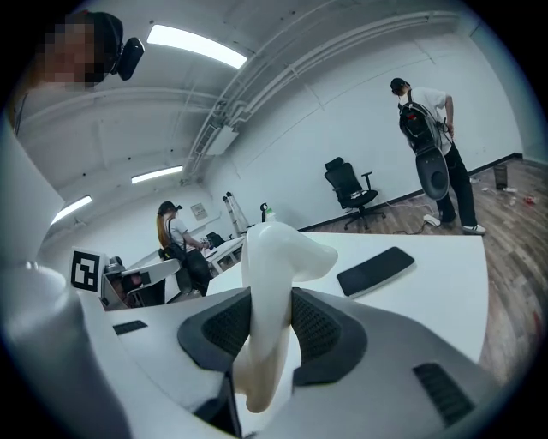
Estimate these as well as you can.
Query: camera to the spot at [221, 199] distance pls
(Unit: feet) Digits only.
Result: 13.7
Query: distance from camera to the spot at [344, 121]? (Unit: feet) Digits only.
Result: 5.7
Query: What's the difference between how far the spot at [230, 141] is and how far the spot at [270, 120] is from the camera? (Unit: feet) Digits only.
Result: 1.4
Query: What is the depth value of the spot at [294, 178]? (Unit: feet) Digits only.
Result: 8.7
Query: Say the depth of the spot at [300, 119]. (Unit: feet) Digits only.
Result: 6.8
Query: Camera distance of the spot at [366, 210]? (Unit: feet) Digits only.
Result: 6.7
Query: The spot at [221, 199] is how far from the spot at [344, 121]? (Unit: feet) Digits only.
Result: 13.2
